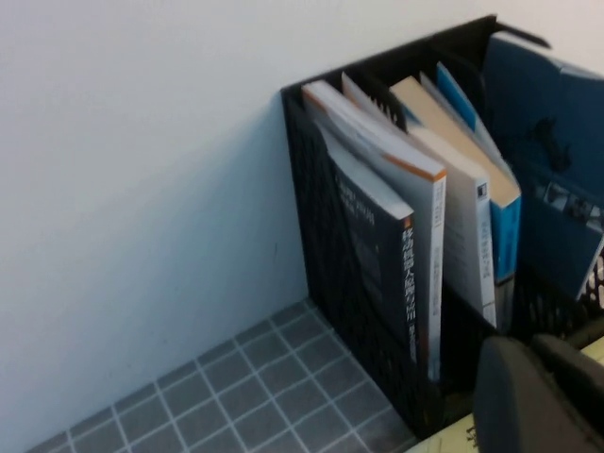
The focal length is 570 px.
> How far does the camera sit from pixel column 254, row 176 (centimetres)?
I'd say 58.1 centimeters.
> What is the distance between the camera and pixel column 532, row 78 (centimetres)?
Estimated at 58.2 centimeters.
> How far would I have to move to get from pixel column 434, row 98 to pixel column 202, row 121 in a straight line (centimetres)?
Close to 21.9 centimeters.
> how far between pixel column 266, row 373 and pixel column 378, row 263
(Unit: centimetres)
About 22.6 centimeters, straight-line.
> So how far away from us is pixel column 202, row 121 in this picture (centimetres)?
Looks like 51.8 centimeters.
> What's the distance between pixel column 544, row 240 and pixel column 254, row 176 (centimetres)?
roughly 31.9 centimeters
